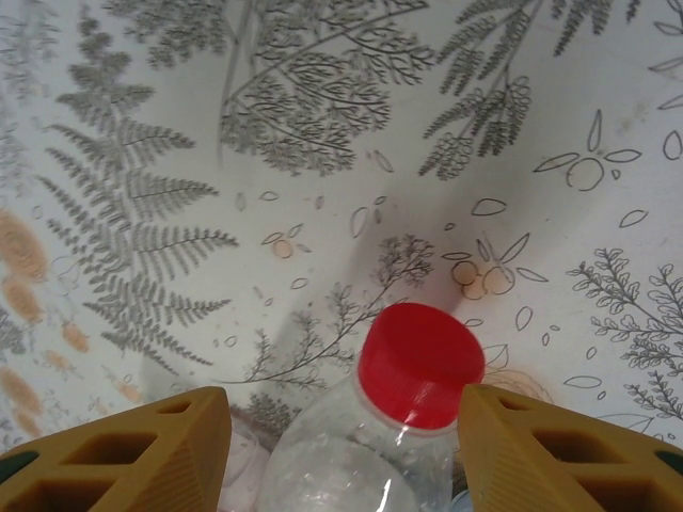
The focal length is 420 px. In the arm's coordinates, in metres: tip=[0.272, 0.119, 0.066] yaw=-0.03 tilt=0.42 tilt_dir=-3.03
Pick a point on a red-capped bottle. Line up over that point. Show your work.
Red-capped bottle: pixel (419, 363)
Spot straight below the gripper: (372, 357)
Error right in the picture ~ 0.012 m
Error up in the picture ~ 0.002 m
Picture right, in the arm's axes = (cos(yaw), sin(yaw)) = (cos(-0.03), sin(-0.03)) = (1.000, -0.030)
Picture up, in the arm's axes = (-sin(yaw), cos(yaw)) = (0.030, 1.000)
Move = error right * picture right + error up * picture up = 0.012 * (1.000, -0.030) + 0.002 * (0.030, 1.000) = (0.012, 0.002) m
Goal = tip + move = (0.272, 0.119) + (0.012, 0.002) = (0.284, 0.121) m
Distance to move = sqrt(0.012**2 + 0.002**2) = 0.012 m
Lined up already (within 0.02 m)? 0.012 < 0.02, so yes
